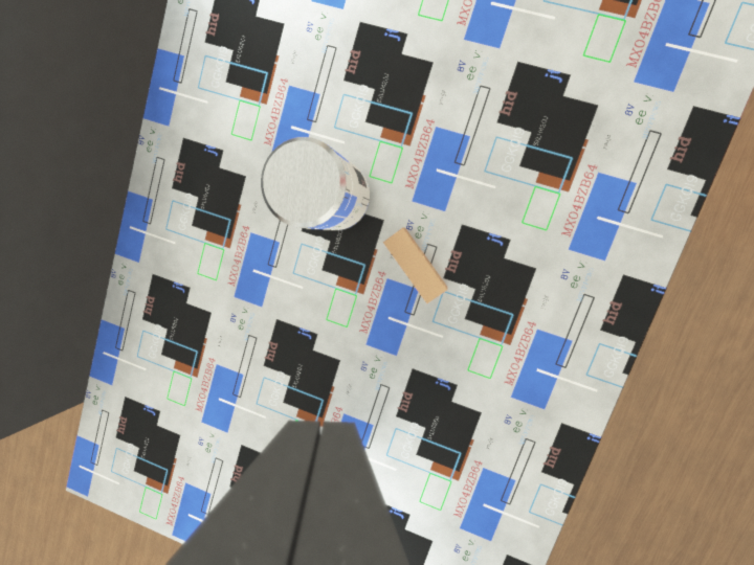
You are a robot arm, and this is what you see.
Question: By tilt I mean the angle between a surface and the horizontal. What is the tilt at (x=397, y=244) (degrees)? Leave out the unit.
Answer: 0

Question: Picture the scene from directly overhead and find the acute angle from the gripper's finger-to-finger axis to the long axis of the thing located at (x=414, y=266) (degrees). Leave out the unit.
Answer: 52

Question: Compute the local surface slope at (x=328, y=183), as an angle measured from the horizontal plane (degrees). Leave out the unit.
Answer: 0

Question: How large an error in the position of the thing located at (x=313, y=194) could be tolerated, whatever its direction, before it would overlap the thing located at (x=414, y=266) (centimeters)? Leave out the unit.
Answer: 3.7

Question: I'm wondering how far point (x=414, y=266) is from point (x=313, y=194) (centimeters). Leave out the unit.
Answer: 12.9

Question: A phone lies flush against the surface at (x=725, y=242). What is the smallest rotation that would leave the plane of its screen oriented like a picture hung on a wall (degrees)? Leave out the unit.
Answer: 90

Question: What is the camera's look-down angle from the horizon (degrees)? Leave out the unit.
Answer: 78

